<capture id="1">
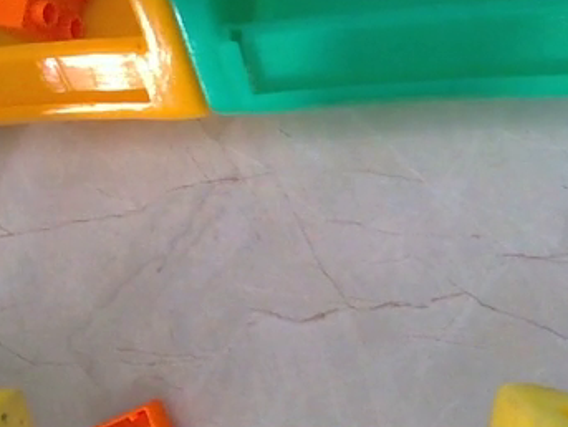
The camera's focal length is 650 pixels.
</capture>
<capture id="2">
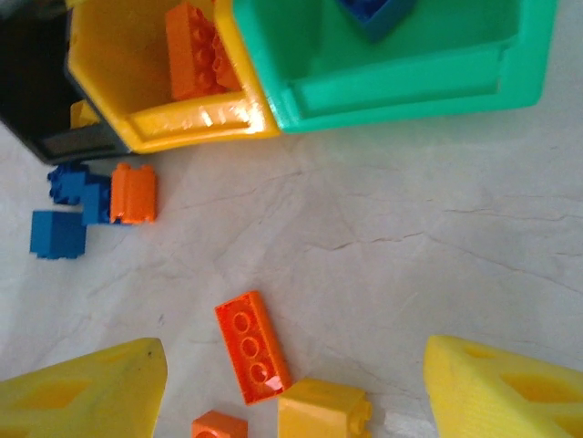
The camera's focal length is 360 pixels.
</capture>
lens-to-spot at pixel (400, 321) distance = 19 centimetres
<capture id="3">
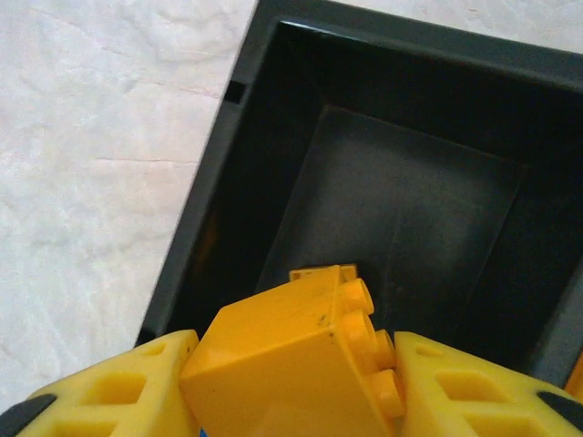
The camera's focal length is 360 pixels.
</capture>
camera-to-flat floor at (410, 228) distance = 17 centimetres
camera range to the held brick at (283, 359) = 6 centimetres
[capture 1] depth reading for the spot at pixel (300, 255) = 22 centimetres
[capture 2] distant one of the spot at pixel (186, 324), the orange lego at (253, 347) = The spot at pixel (186, 324)
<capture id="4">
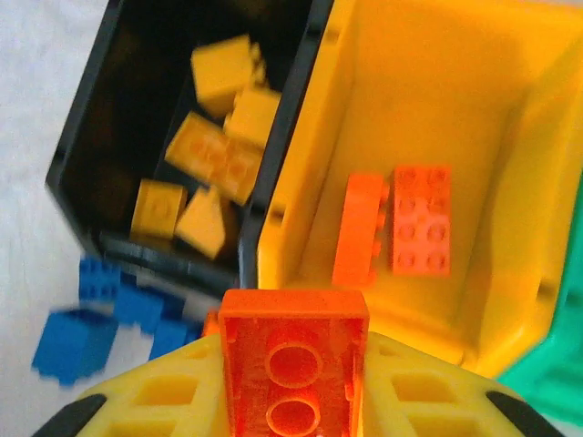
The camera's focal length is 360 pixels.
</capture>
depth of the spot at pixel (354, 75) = 23 centimetres
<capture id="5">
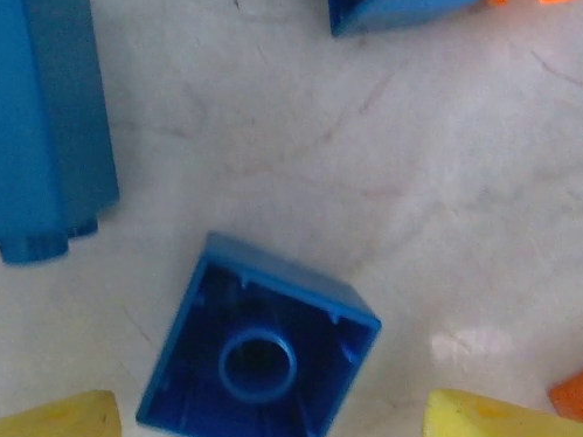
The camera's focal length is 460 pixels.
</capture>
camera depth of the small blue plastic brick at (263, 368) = 8 centimetres
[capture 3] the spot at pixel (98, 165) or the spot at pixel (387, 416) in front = The spot at pixel (387, 416)
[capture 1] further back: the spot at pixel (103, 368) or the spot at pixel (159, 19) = The spot at pixel (103, 368)
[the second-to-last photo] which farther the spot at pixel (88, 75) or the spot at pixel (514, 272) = The spot at pixel (88, 75)
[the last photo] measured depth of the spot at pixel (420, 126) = 9 centimetres
